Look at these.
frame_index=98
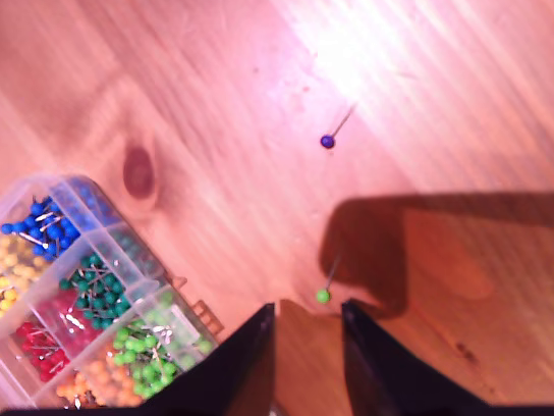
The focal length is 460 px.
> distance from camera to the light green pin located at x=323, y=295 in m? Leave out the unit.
0.132
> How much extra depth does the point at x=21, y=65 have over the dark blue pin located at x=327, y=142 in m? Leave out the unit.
0.025
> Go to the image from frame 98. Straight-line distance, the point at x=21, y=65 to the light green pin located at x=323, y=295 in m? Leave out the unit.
0.119
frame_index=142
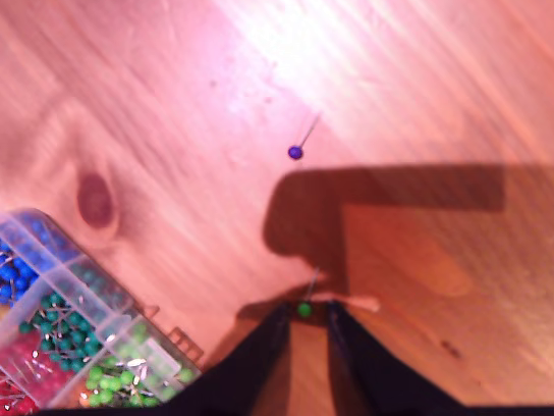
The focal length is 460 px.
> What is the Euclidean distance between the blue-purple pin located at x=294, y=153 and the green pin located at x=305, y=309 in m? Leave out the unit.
0.044
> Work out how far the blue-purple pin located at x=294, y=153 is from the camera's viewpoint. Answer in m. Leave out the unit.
0.122
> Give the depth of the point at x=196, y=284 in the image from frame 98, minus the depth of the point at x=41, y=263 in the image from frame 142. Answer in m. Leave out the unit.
0.024
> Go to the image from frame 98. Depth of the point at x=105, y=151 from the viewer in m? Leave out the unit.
0.146
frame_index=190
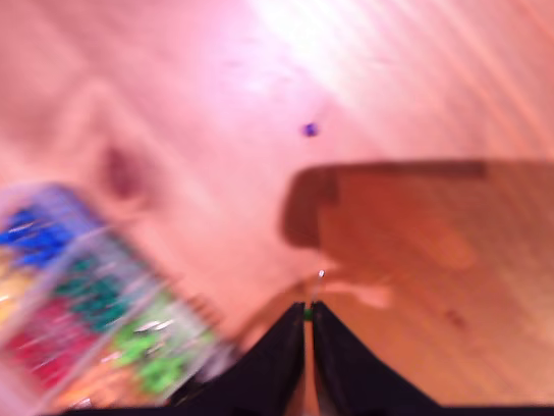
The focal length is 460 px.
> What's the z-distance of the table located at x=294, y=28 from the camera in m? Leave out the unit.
0.125
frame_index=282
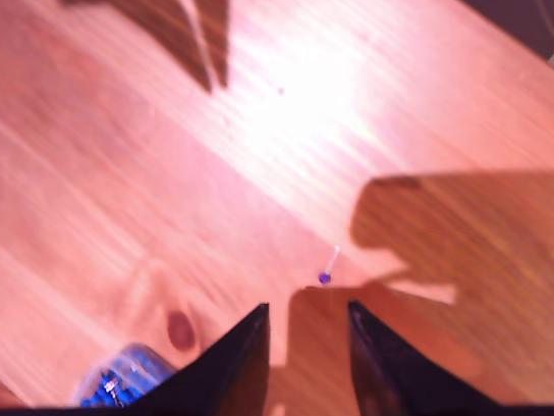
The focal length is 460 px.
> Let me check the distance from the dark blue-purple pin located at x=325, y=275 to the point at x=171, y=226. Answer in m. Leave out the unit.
0.059
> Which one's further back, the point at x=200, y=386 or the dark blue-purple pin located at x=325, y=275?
dark blue-purple pin located at x=325, y=275
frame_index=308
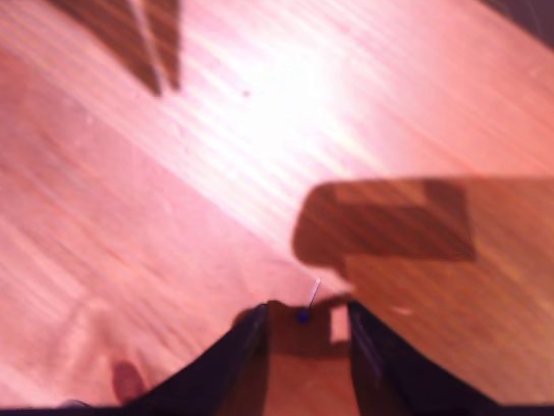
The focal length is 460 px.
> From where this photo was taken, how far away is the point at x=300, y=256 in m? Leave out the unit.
0.131
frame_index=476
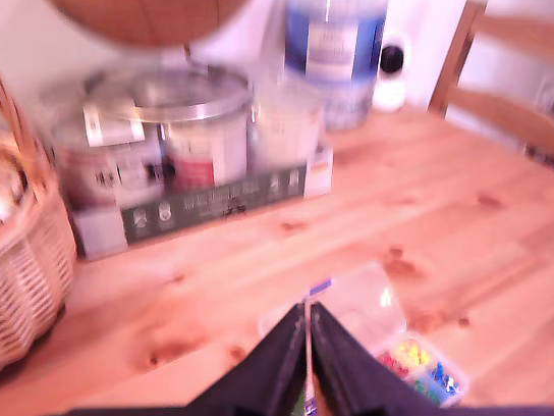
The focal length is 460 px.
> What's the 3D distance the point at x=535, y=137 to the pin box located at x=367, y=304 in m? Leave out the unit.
0.471
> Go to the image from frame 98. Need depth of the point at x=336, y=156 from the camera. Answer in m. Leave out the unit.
0.127
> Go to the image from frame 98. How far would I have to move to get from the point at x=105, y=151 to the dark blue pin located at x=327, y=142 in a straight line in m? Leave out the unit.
0.070
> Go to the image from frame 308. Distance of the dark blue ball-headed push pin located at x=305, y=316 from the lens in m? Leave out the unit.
0.131
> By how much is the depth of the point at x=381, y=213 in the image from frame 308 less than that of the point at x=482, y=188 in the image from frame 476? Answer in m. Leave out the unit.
0.484
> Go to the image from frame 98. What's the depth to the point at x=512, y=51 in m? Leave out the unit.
0.112
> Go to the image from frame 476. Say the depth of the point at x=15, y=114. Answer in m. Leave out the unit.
0.340
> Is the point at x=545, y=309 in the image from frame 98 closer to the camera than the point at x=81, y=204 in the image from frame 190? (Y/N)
Y
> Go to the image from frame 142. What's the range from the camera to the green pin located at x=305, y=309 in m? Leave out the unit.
0.129
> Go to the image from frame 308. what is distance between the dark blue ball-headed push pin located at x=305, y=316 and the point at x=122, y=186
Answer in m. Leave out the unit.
0.066
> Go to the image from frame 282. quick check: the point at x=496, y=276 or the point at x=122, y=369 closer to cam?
point at x=496, y=276
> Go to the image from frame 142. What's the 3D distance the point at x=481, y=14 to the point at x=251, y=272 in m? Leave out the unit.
0.088
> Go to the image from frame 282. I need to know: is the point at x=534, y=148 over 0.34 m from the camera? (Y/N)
N
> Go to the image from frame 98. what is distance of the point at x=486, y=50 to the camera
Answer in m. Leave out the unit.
0.113
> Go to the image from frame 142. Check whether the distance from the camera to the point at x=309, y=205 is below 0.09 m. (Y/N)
N
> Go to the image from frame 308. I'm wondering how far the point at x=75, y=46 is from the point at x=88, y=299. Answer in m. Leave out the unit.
0.075
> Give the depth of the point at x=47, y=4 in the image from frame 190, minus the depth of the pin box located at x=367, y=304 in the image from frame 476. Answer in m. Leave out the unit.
-0.294
